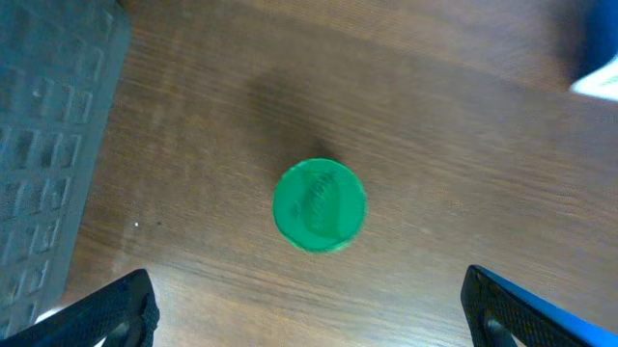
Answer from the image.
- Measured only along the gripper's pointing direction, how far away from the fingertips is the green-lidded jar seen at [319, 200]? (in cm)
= 11.7
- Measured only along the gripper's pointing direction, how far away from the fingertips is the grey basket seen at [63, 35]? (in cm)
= 16.5
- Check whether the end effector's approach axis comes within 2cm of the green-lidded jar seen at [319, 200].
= No
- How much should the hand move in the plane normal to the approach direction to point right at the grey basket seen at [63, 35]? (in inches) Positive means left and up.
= (6.8, 2.5)
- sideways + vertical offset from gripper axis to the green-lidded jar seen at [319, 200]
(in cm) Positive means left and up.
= (-0.6, -4.0)
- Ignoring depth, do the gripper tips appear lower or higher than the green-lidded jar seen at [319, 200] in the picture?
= Lower
